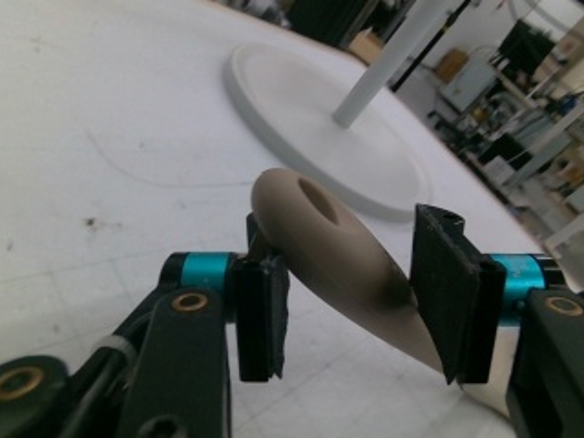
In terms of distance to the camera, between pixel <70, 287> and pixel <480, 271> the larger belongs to pixel <70, 287>.
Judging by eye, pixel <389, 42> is 11.7 in from the camera.
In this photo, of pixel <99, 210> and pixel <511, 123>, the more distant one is pixel <511, 123>.
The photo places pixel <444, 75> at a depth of 180.4 in.
